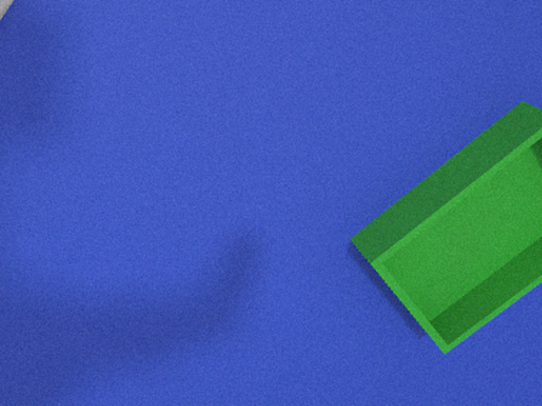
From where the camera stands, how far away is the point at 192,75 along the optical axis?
239mm

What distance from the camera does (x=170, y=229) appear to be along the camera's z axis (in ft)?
0.862

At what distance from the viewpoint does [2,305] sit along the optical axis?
0.254m

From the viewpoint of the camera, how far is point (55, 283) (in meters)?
0.257

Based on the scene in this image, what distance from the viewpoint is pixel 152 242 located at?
0.263 m

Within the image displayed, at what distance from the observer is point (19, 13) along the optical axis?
21.3 cm

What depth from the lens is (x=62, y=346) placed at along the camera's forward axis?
27.1 centimetres

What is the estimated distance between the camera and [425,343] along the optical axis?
334mm

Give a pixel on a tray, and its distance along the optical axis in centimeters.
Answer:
(485, 226), 30.8 centimeters
